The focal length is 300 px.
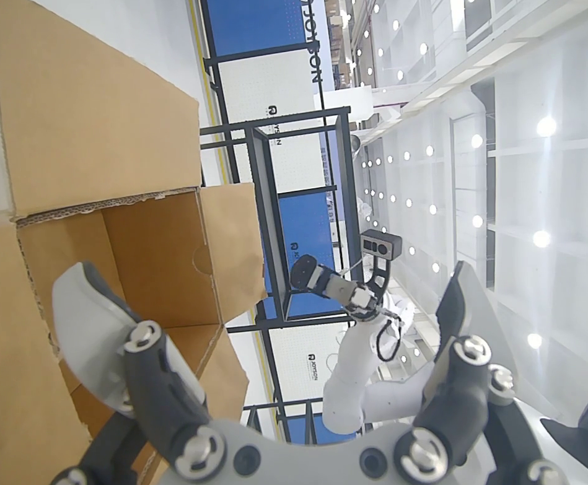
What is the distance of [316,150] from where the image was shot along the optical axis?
3125 mm

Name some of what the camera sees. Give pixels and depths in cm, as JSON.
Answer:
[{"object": "black-framed stand", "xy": [271, 219], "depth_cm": 122.6}]

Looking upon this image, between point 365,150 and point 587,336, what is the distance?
19.075 ft

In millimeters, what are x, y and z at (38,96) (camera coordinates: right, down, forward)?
(-144, -82, 167)

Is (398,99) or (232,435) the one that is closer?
(232,435)

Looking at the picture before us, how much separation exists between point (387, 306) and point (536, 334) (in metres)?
5.068

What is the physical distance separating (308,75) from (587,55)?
3.332 m

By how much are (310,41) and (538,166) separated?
349.2 cm

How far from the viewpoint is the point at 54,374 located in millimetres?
169

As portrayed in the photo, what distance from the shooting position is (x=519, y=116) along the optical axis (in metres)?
4.073

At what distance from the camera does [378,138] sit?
24.520 feet

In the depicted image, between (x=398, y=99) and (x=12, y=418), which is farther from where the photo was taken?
(x=398, y=99)

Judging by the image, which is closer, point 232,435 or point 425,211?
point 232,435

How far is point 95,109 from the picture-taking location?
215mm

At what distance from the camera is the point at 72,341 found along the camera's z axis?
8.7 cm

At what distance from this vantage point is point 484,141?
189.93 inches

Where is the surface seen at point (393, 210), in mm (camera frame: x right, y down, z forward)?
(2518, -819, 7445)

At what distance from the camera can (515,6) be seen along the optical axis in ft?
12.279
